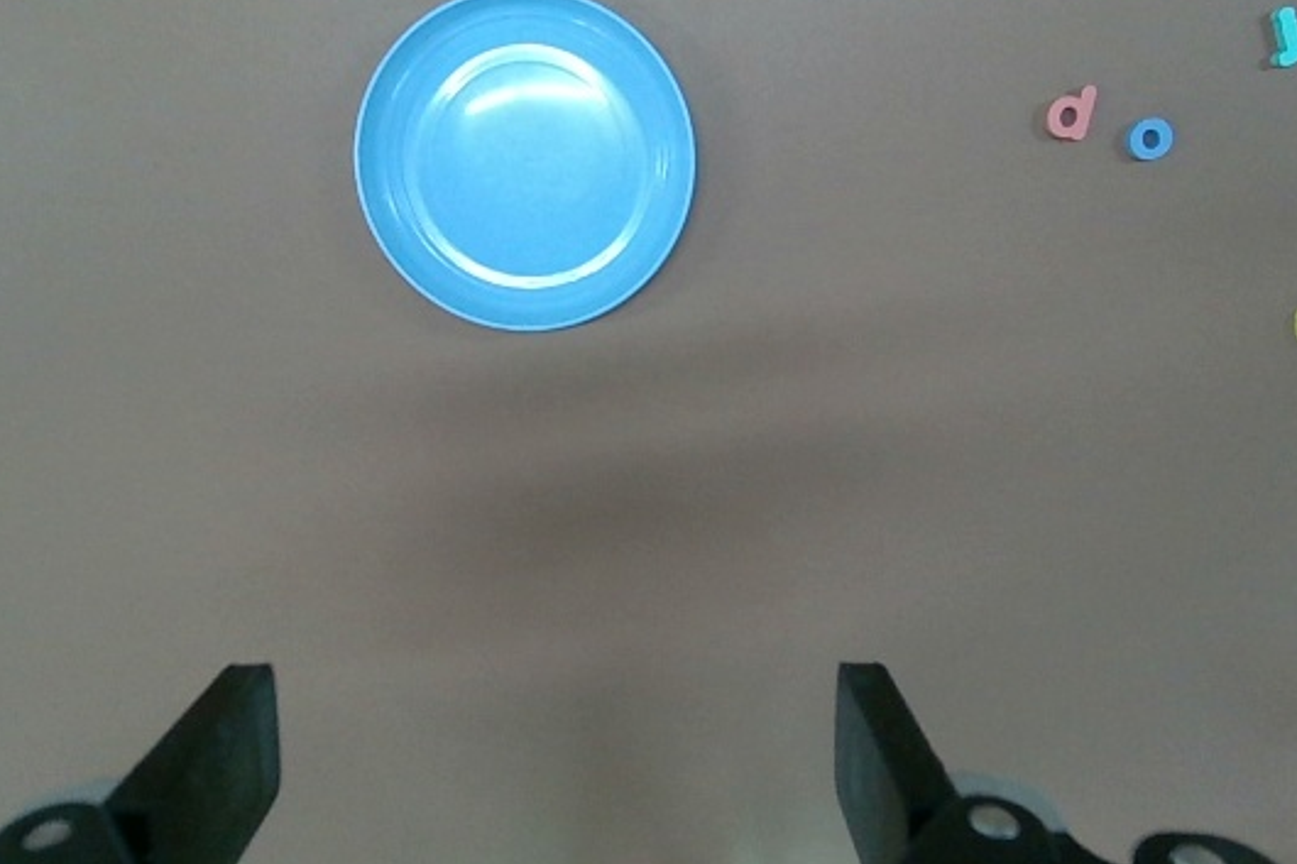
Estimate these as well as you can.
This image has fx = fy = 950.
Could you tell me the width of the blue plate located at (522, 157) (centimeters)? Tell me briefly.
Maybe 19.8 centimeters.
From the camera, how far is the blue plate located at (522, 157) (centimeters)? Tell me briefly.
56.7 centimeters.
